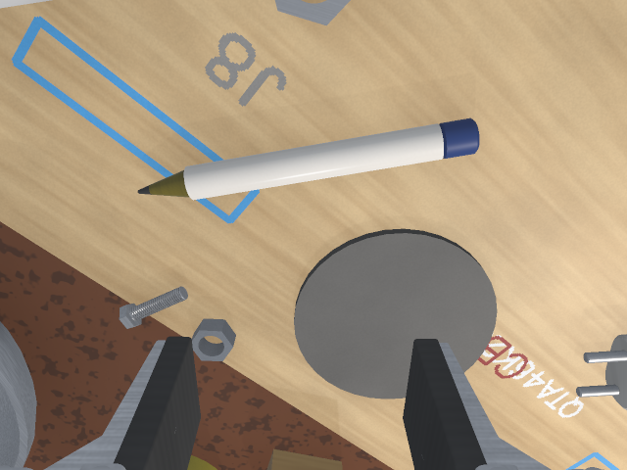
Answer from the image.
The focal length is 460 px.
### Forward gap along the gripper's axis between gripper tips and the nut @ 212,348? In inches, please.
I'd say 3.0 in.

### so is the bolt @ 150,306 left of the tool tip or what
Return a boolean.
True

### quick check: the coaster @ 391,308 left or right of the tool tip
Right.

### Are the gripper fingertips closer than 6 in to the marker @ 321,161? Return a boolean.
True

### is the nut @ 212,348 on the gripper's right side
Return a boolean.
False

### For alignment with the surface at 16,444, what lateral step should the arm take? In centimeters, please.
Roughly 12.6 cm to the left for the surface at 16,444.

